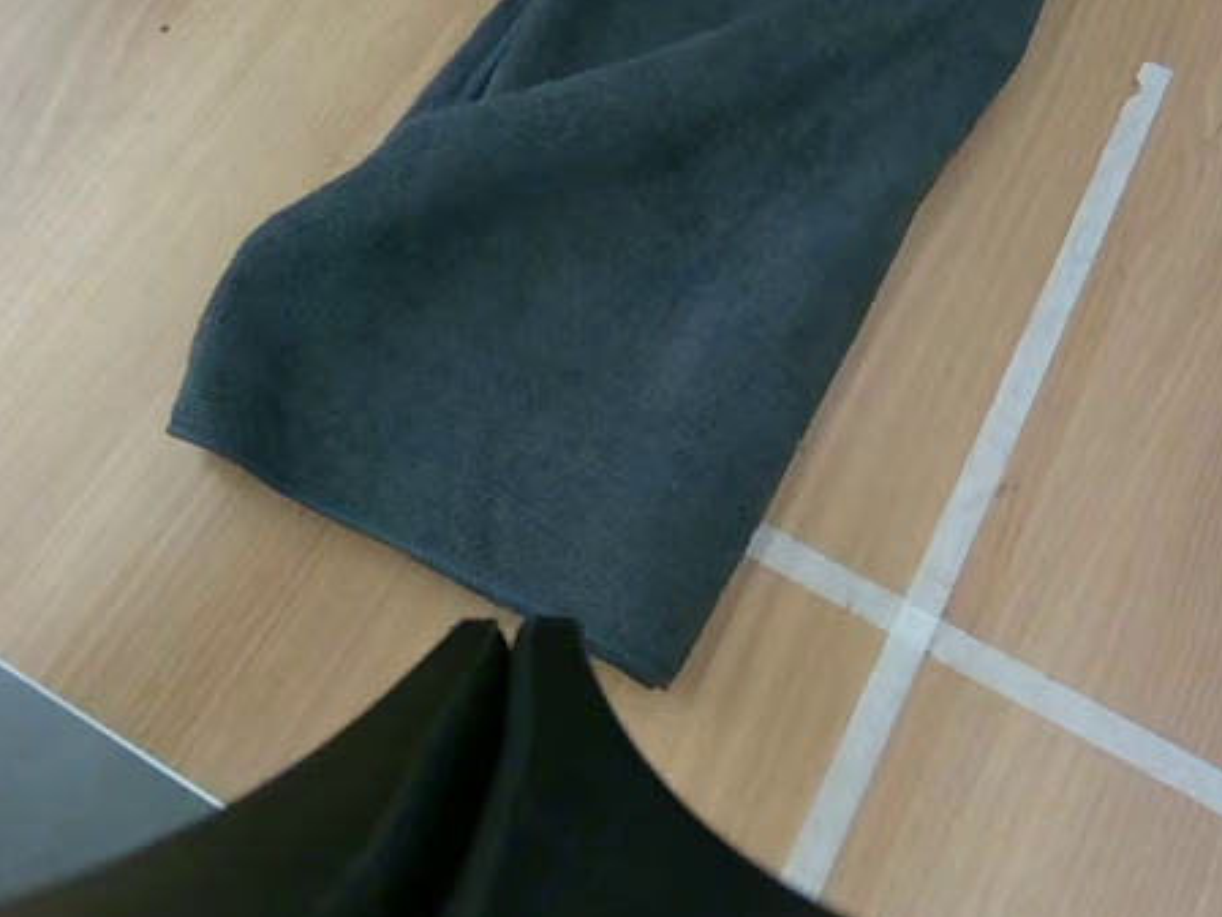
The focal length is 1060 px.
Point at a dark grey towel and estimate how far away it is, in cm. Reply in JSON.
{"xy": [534, 352], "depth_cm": 33.8}
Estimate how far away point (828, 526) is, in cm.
33.5
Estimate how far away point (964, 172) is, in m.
0.386
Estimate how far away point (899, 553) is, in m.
0.332
